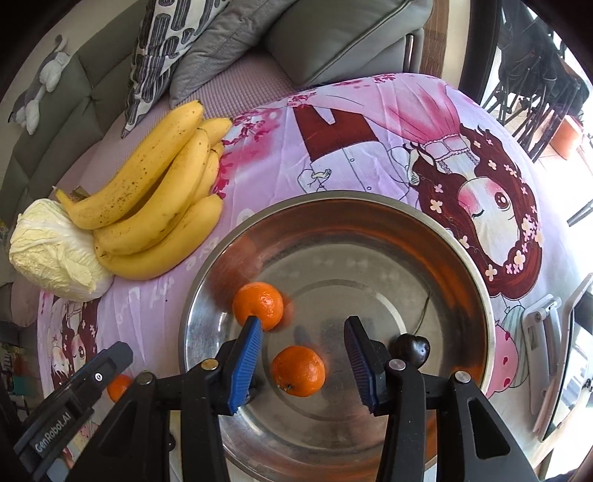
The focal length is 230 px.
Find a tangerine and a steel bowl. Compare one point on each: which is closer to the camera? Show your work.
Tangerine: pixel (258, 298), depth ≈ 15.4 cm
Steel bowl: pixel (340, 255), depth ≈ 18.0 cm
Comparison: 15.4 < 18.0
Answer: tangerine
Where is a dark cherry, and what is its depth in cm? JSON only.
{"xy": [412, 349], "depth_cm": 13.1}
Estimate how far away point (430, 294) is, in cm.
15.4
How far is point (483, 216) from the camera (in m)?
0.15
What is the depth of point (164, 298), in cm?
20.3
